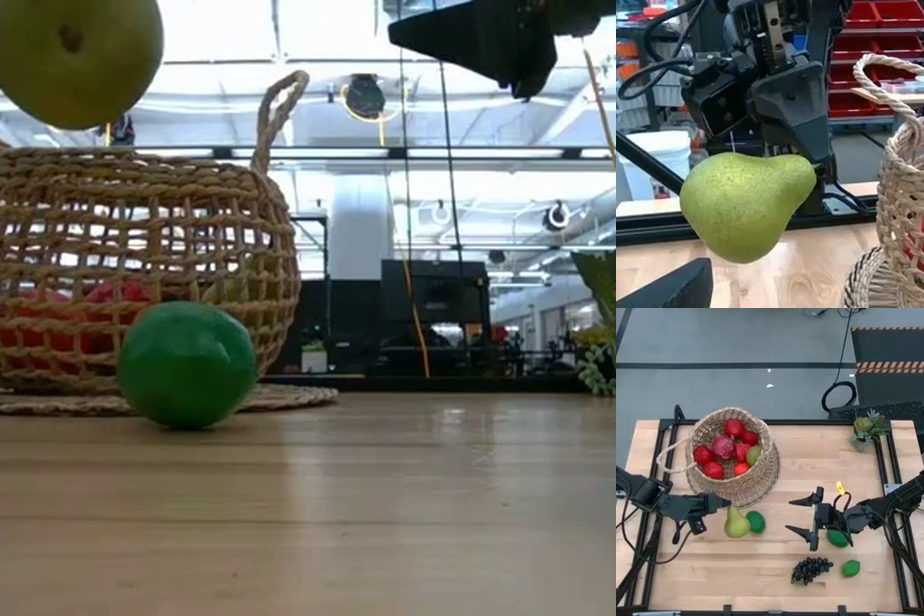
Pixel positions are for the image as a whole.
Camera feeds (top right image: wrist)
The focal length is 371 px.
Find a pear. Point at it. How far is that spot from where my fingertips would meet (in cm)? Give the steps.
Where the fingertips would meet: pixel (827, 270), depth: about 10.9 cm
Pear: pixel (738, 206), depth: about 22.9 cm
Ahead = object depth - fingertip depth = 22.9 - 10.9 = 12.0 cm
Right of the fingertips: about -4.3 cm
Down from the fingertips: about -1.9 cm
Distance = sqrt(ahead^2 + right^2 + down^2) = sqrt(12.0^2 + (-4.3)^2 + (-1.9)^2) = 12.9 cm
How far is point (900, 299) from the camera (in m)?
0.436
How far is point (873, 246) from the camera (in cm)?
55.6
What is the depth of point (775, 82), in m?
0.284
